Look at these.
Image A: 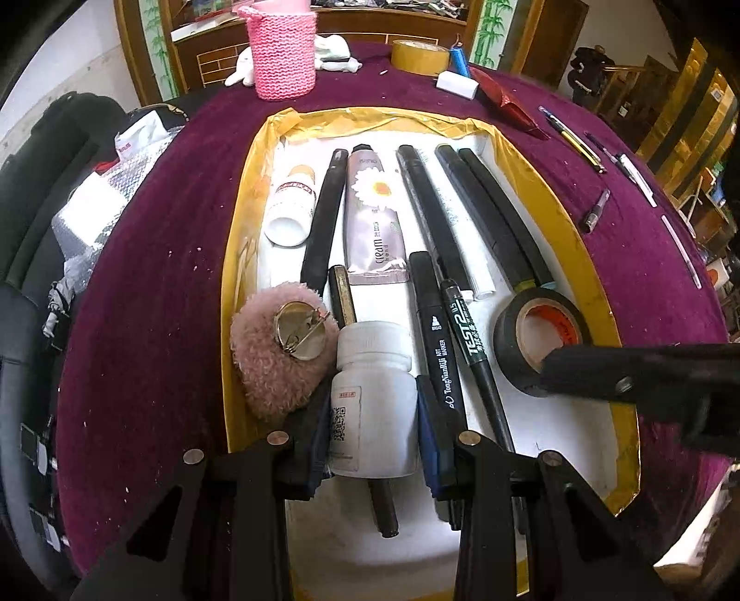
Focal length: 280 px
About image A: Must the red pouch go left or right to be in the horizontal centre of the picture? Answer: Left.
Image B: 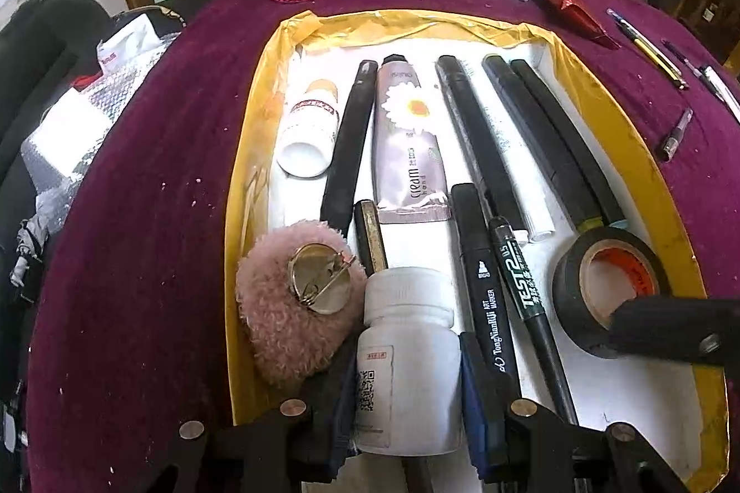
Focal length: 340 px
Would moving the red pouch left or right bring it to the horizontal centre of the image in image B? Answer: Left.
